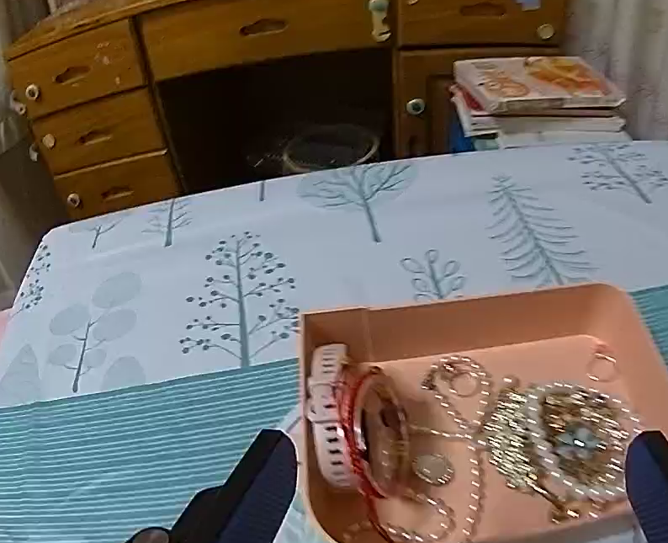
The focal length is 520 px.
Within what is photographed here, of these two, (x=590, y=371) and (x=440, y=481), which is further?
(x=590, y=371)

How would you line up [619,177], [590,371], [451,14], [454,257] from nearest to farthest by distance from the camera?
[590,371] → [454,257] → [619,177] → [451,14]

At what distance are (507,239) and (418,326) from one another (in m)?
0.12

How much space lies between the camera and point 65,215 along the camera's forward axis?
125.3 centimetres

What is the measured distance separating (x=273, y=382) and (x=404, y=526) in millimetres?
116

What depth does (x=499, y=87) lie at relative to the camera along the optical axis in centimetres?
74.5

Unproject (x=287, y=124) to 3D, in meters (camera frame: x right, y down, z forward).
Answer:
(-0.140, -0.402, 1.389)

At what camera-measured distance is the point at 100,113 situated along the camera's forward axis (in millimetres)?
1015

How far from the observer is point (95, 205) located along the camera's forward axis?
117.8cm

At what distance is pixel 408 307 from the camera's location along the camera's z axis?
264mm

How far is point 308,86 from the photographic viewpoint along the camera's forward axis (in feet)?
4.31

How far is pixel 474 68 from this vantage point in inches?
31.78

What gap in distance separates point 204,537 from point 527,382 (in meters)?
0.23

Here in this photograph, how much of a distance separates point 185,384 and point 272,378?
5.8cm

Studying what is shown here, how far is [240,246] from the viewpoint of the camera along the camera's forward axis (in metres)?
0.39

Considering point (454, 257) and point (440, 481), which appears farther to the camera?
point (454, 257)

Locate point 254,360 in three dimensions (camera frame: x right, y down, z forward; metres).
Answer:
(-0.050, 0.054, 0.314)

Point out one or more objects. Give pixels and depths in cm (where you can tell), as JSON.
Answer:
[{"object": "red cord bangle", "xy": [366, 432]}, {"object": "pale watch strap", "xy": [323, 416], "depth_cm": 21.7}, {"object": "tree-print tablecloth", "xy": [163, 322], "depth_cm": 35.0}, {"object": "pink tray", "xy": [660, 372], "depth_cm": 21.1}]
